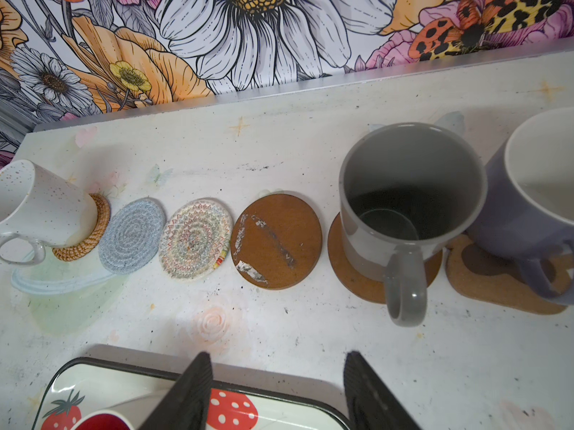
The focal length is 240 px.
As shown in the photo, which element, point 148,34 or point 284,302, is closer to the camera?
point 284,302

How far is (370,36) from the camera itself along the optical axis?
0.350 meters

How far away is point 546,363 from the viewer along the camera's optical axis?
0.198 metres

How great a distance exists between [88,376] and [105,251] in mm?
149

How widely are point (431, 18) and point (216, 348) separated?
0.458 m

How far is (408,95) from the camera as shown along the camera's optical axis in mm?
332

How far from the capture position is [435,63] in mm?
357

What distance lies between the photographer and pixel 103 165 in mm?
418

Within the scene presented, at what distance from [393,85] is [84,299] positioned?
0.507 m

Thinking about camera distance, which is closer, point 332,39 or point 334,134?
point 334,134

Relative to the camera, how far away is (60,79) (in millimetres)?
450

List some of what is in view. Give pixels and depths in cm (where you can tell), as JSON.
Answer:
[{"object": "paw coaster", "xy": [491, 294], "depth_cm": 22.1}, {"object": "grey mug", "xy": [413, 194]}]

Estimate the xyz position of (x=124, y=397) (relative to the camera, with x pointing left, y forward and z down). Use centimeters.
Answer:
(18.1, 25.0, 19.0)

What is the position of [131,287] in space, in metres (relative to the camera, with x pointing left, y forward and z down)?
(0.207, 0.308, 0.090)

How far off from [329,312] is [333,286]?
0.025 metres

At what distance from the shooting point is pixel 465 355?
21.0 centimetres

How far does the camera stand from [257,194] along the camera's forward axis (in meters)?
0.323

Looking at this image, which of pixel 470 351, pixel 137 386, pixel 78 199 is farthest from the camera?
pixel 78 199
